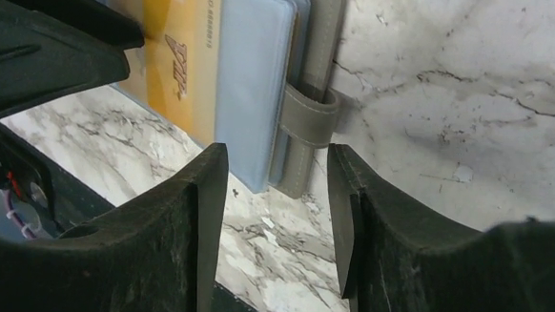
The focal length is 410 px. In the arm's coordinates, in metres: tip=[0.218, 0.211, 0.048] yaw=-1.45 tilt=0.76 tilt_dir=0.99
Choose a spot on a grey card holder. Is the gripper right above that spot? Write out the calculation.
Grey card holder: at (310, 102)
Spot straight below the gripper: (311, 128)
Gap right in the image ≈ -0.002 m
Gap up in the image ≈ 0.010 m
Image right, in the arm's axes = (cos(yaw), sin(yaw)) = (cos(-1.45), sin(-1.45)) = (0.121, -0.993)
Image up, in the arm's axes = (-sin(yaw), cos(yaw)) = (0.993, 0.121)
Move = gap right · image right + gap up · image up = -0.002 · (0.121, -0.993) + 0.010 · (0.993, 0.121) = (0.010, 0.003) m
New position = tip + move = (0.218, 0.211) + (0.010, 0.003) = (0.228, 0.214) m
Distance to move = √(0.010² + 0.003²) = 0.010 m
Lined up (within 0.02 m)? 0.010 < 0.02, so yes
